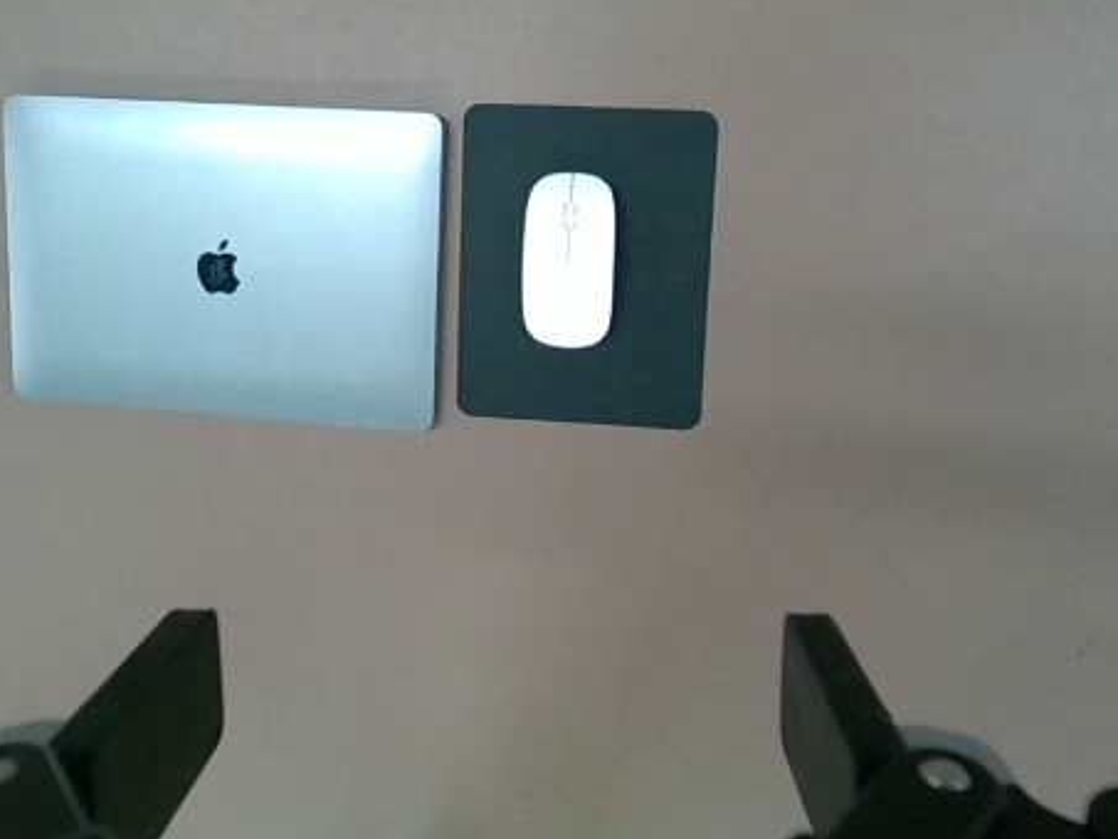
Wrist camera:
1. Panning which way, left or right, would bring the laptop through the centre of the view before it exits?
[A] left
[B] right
[A] left
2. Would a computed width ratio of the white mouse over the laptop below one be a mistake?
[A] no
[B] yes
[A] no
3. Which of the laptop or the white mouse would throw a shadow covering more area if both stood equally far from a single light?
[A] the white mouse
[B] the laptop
[B] the laptop
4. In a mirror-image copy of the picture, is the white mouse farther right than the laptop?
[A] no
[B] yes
[A] no
